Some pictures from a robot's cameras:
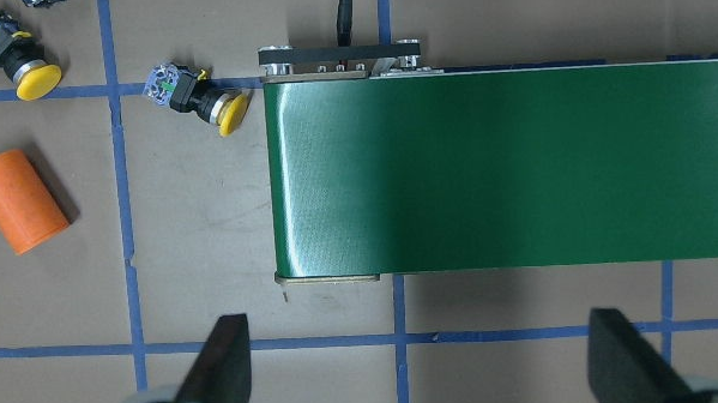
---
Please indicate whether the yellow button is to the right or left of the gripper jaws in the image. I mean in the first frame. left
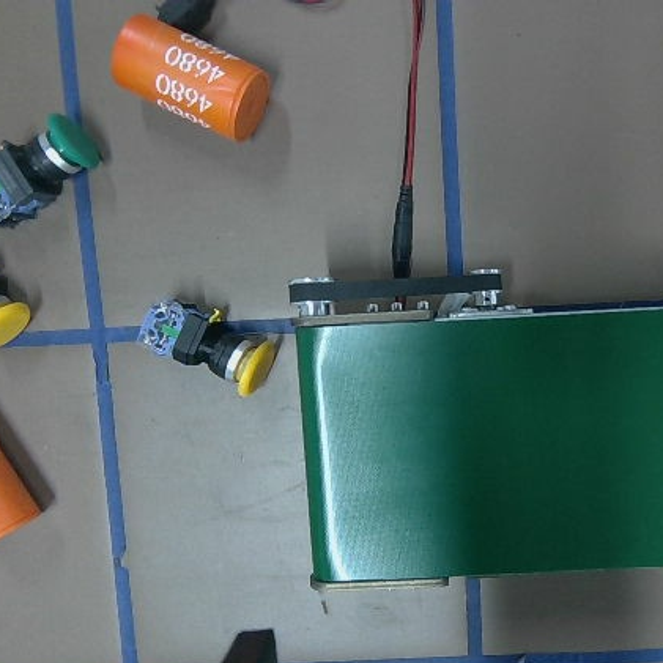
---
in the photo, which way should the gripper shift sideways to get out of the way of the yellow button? right
